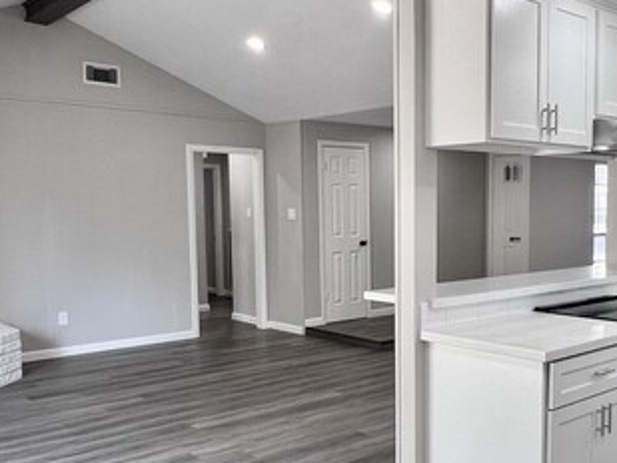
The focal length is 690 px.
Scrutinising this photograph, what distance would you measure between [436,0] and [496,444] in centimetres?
186

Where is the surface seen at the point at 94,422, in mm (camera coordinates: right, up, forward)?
(-1418, -1301, 4884)

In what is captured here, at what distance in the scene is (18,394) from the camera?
568 cm

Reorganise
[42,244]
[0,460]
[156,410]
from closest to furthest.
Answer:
[0,460] < [156,410] < [42,244]

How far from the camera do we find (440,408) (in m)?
2.93

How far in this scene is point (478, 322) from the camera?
3.10m

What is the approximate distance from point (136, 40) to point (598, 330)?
5477 millimetres

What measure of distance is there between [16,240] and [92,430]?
8.57 feet

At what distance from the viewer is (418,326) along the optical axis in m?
2.96

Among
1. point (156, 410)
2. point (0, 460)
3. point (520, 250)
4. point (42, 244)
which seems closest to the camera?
point (0, 460)

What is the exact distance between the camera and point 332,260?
26.3ft

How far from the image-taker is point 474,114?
9.03 feet

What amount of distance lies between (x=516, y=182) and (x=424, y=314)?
5614 mm

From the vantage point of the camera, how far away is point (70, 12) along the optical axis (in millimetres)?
6498

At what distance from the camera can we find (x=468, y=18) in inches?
110

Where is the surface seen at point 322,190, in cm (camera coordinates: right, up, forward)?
(19, 45, 793)

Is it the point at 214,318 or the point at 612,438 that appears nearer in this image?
the point at 612,438

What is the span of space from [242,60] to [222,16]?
0.85 metres

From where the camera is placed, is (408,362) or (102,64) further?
(102,64)

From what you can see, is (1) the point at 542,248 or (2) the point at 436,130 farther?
(1) the point at 542,248

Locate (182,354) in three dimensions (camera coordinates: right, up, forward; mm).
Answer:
(-1191, -1208, 6940)

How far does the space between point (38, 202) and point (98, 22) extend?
5.71ft

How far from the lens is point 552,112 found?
9.69 feet
